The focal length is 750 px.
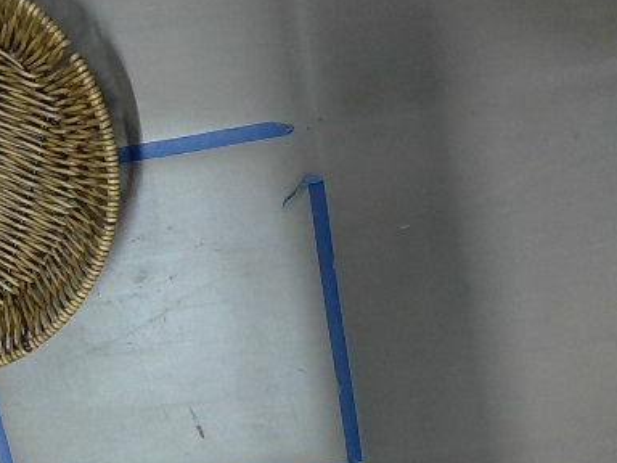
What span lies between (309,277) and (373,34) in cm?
15.6

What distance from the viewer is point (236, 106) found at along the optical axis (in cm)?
45.9

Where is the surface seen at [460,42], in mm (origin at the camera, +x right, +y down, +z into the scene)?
(90, -112, 458)

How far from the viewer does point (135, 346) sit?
49.3 centimetres

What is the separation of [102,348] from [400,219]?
0.21 meters

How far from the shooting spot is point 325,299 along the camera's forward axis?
19.41 inches

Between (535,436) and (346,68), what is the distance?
0.928ft

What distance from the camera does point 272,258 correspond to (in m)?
0.48

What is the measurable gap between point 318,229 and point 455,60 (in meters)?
0.13

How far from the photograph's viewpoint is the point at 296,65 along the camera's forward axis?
0.46 metres

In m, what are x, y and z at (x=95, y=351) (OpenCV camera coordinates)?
(-0.142, 0.080, 0.493)

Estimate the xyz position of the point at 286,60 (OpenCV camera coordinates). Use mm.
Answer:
(-13, -103, 454)

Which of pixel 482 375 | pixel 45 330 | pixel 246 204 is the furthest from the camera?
pixel 482 375

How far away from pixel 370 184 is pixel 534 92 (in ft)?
0.37

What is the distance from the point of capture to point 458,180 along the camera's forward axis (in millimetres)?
479

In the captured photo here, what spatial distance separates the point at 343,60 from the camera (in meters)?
0.46

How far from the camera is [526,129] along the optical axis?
47.3 centimetres

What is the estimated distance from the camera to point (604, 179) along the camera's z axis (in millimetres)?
483

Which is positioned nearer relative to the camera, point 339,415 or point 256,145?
point 256,145

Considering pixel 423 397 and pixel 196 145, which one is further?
pixel 423 397

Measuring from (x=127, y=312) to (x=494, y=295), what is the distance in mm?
240

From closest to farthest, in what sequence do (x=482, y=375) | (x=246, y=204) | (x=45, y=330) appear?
(x=45, y=330), (x=246, y=204), (x=482, y=375)

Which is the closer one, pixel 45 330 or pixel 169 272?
pixel 45 330
